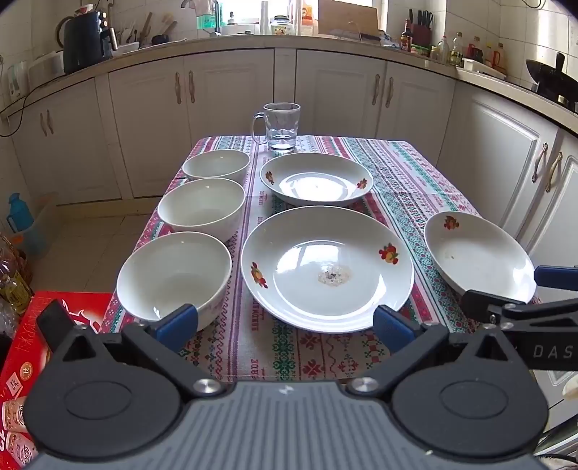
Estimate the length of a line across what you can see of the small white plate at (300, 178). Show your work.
Real size ~ 17.8 cm
Edges: (260, 179), (372, 180)
Apparent size = sqrt((372 - 260)**2 + (180 - 179)**2) = 112 px
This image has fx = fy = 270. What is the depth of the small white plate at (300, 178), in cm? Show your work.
Depth = focal length * real size / apparent size = 270 * 17.8 / 112 = 42.9 cm
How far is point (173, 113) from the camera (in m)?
1.001
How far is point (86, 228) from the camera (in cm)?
122.7
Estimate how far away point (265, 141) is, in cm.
60.1
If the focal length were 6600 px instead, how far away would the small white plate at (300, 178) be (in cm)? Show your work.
Depth = focal length * real size / apparent size = 6600 * 17.8 / 112 = 1048.9 cm
